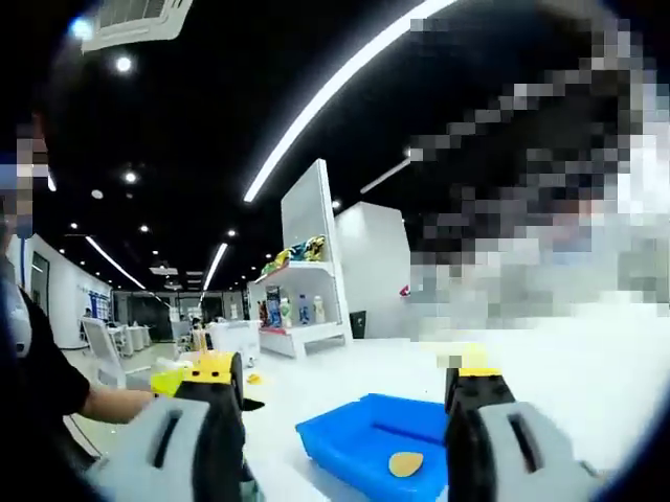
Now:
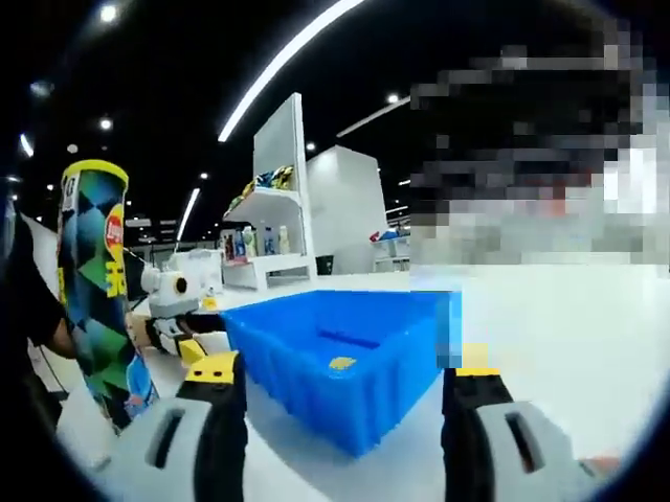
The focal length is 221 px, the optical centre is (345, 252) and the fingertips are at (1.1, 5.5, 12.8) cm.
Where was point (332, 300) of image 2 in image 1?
[384, 403]
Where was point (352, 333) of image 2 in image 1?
[405, 427]
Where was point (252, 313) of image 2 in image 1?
[319, 427]
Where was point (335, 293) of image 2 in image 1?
[386, 398]
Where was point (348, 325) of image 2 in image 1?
[401, 421]
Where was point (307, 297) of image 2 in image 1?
[361, 403]
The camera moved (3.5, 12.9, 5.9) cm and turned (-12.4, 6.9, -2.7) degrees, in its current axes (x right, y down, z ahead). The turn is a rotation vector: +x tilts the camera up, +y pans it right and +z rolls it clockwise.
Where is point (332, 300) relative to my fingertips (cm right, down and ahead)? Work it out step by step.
Same point in image 1: (384, 403)
Lens distortion: too large to triangulate
Depth ≈ 32.3 cm
Right of the camera ≈ -2.0 cm
Down from the camera ≈ 7.2 cm
From the fingertips = (right, down, depth) - fingertips = (-2.0, 7.2, 32.3) - (1.1, 5.5, 12.8) = (-3.1, 1.7, 19.5) cm
Between the fingers? no
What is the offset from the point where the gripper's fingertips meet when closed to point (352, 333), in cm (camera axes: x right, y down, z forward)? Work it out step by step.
Same point in image 1: (405, 427)
Lens distortion: too large to triangulate
Depth ≈ 29.6 cm
Right of the camera ≈ 0.9 cm
Down from the camera ≈ 11.4 cm
From the fingertips = (right, down, depth) - fingertips = (0.9, 11.4, 29.6) - (1.1, 5.5, 12.8) = (-0.2, 5.9, 16.8) cm
Between the fingers? no
